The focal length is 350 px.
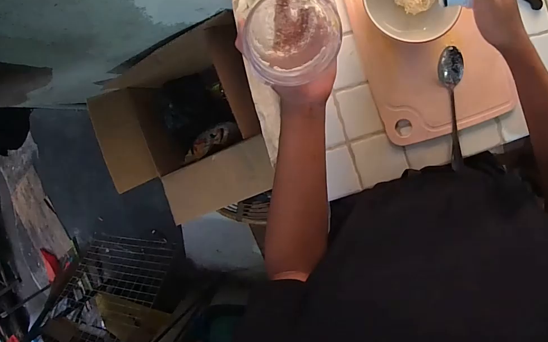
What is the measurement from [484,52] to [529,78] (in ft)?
0.602

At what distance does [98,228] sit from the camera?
1825mm

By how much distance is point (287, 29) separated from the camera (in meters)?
0.393

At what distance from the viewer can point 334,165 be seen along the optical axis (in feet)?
1.806

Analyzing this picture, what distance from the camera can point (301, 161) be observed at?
41.5 cm

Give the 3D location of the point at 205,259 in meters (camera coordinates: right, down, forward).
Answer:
(-0.365, 0.447, 1.706)

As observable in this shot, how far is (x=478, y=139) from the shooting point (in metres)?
0.496

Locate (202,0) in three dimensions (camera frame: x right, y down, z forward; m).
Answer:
(-0.142, -0.288, 0.550)

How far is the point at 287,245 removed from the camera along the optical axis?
41.2 centimetres

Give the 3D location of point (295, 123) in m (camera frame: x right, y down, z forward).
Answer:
(0.026, -0.056, 0.410)

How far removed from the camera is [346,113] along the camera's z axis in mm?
525

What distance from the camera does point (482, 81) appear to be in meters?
0.454

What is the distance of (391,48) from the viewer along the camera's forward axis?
48.5cm
